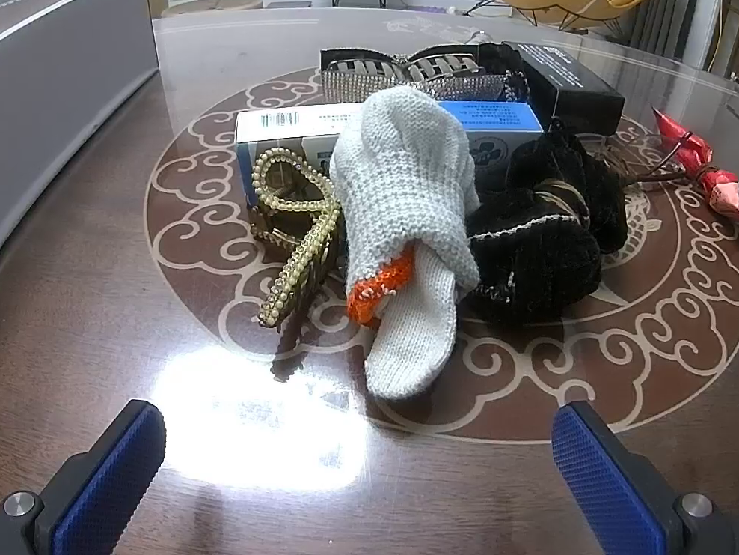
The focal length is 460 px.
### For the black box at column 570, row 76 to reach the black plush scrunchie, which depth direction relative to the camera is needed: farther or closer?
closer

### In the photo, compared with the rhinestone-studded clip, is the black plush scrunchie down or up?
down

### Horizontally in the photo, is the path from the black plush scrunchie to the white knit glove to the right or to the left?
left

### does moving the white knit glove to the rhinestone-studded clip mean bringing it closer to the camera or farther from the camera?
farther

